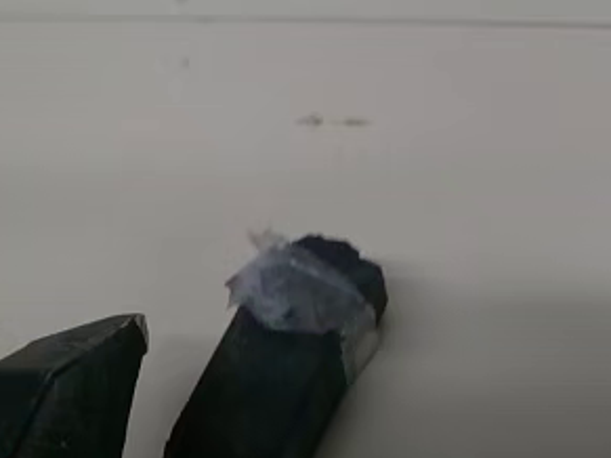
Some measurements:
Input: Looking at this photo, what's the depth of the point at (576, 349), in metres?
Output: Approximately 0.115 m.
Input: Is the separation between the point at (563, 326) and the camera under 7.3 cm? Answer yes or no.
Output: no
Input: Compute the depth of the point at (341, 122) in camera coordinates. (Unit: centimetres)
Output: It's 14.6 cm away.
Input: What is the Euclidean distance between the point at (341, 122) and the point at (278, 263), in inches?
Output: Straight line: 1.7 in.
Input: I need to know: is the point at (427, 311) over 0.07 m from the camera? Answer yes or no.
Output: yes
